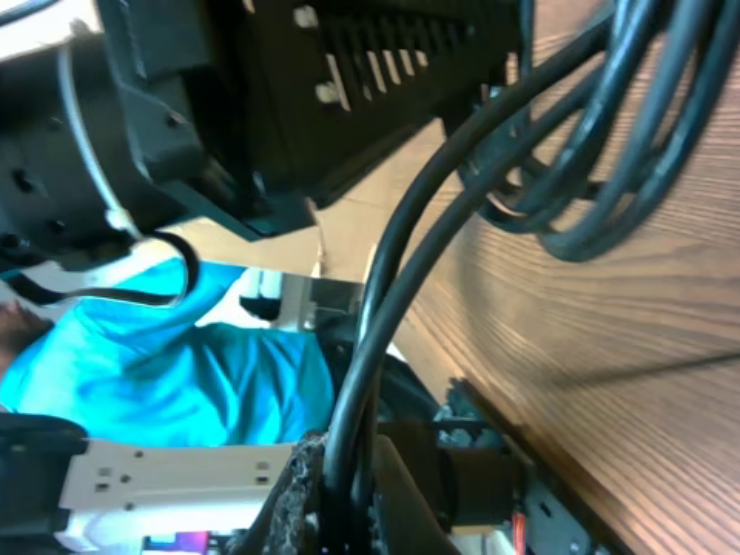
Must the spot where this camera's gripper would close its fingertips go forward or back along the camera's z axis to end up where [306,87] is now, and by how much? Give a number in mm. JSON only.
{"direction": "forward", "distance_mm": 28}

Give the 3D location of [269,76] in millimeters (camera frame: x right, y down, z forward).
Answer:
(-24, -48, 119)

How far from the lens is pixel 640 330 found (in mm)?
347

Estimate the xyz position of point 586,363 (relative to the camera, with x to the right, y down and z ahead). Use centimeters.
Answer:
(16.9, 6.7, 39.3)

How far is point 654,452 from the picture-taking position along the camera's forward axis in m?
0.326

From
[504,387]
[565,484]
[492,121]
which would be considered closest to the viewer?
[492,121]

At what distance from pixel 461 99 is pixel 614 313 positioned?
0.285m

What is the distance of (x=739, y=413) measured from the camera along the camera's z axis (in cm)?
27.8

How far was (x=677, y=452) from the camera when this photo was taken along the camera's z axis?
311mm

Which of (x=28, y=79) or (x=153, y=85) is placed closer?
(x=153, y=85)

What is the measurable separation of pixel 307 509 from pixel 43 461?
0.346 m

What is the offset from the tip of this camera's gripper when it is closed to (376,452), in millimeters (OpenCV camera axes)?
(3, -6, -14)

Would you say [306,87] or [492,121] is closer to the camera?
[492,121]

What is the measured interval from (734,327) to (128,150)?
31.9cm

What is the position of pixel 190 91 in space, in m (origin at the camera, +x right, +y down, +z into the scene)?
(-0.036, -0.038, 0.100)

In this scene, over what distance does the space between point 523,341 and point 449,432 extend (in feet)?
0.369

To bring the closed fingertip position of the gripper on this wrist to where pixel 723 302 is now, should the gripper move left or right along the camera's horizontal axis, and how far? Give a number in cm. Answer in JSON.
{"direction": "right", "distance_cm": 20.8}

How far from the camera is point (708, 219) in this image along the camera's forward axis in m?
0.308

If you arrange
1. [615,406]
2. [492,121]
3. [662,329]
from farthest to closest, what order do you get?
[615,406]
[662,329]
[492,121]

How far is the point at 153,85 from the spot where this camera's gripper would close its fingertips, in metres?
0.083

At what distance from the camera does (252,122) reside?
0.397 feet

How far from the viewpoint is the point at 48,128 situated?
0.118 m

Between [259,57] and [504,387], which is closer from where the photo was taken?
[259,57]

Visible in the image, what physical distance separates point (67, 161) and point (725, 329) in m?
0.332

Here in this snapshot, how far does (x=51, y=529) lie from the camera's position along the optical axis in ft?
0.998

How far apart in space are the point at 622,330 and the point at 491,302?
184mm

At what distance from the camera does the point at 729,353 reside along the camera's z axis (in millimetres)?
286
